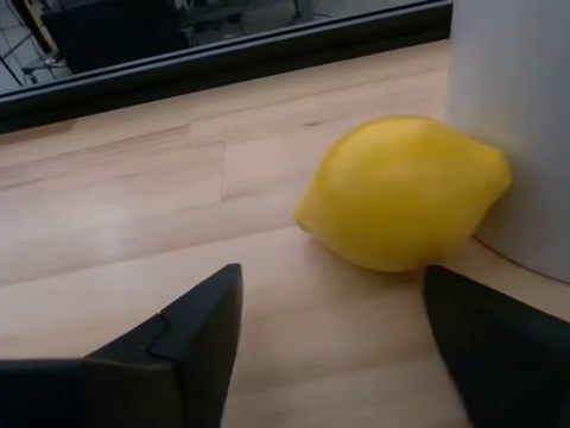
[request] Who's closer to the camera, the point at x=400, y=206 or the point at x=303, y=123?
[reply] It looks like the point at x=400, y=206 is nearer.
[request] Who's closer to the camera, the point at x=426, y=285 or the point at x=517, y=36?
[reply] It looks like the point at x=517, y=36 is nearer.
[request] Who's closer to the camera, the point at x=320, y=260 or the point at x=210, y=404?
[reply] It looks like the point at x=210, y=404 is nearer.
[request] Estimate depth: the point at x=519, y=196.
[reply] Close to 0.098 m.
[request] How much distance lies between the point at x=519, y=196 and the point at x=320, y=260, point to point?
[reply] Roughly 0.056 m.
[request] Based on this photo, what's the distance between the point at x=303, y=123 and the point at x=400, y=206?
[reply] Somewhere around 0.093 m.
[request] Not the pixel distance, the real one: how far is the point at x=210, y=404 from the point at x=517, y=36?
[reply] Roughly 0.101 m.
